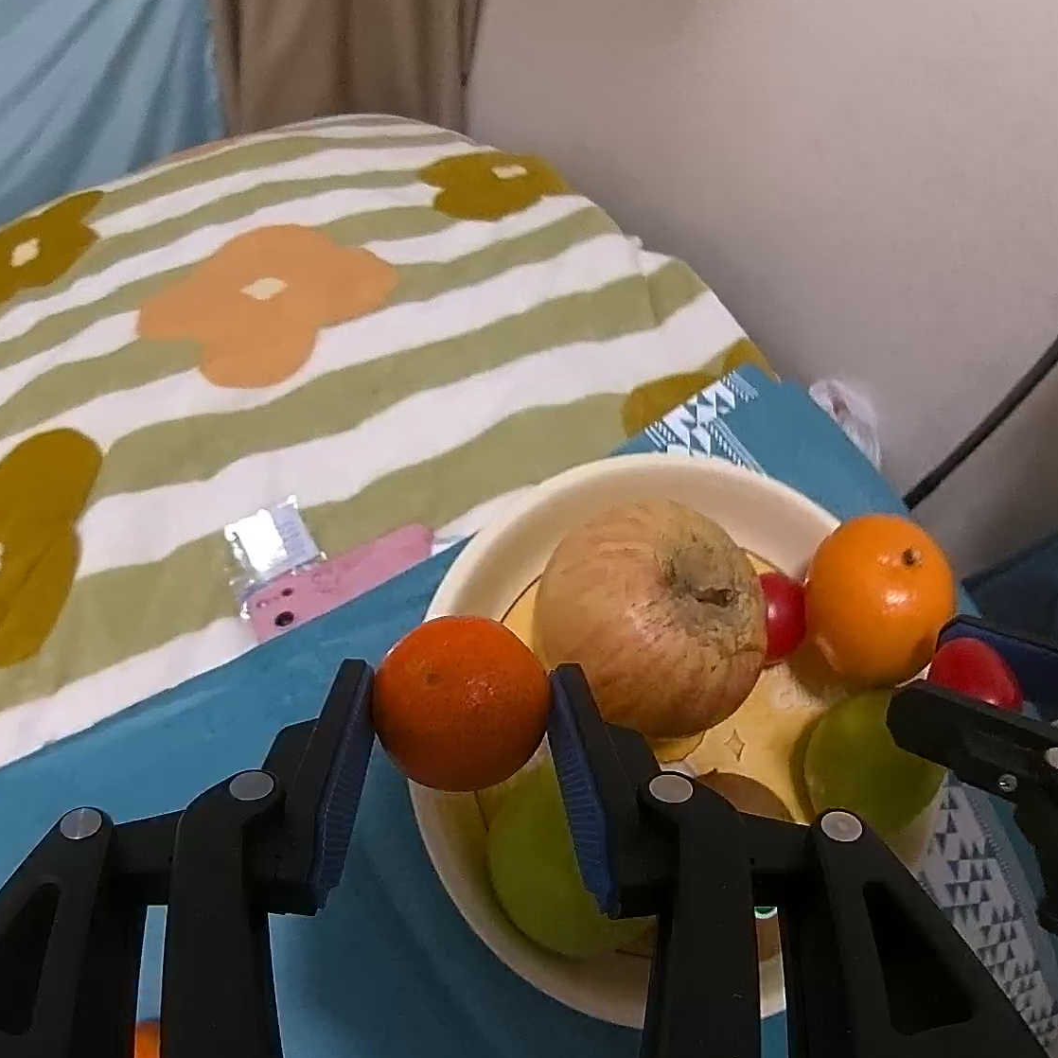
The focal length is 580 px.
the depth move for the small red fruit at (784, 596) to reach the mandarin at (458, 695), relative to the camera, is closer
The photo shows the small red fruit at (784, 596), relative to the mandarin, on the right.
